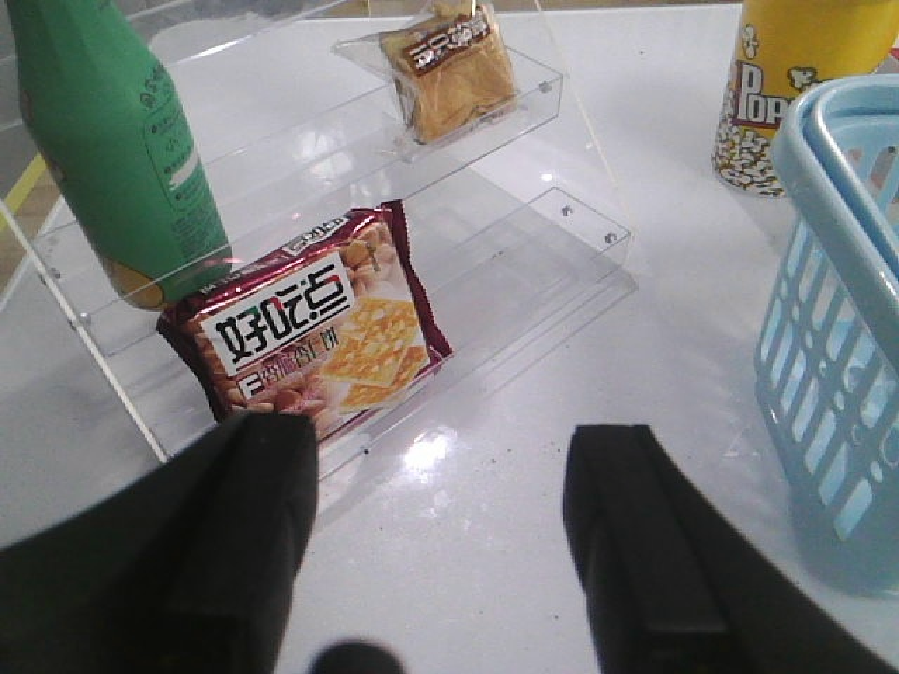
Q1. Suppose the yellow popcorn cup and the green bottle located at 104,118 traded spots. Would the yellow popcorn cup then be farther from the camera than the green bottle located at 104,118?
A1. no

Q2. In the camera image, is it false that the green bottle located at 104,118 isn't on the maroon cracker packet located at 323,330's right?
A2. no

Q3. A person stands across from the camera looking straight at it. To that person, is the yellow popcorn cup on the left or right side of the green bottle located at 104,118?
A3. left

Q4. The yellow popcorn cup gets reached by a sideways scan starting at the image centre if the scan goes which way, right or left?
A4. right

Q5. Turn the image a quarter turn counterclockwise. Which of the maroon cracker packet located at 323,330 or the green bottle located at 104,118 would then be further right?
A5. the maroon cracker packet

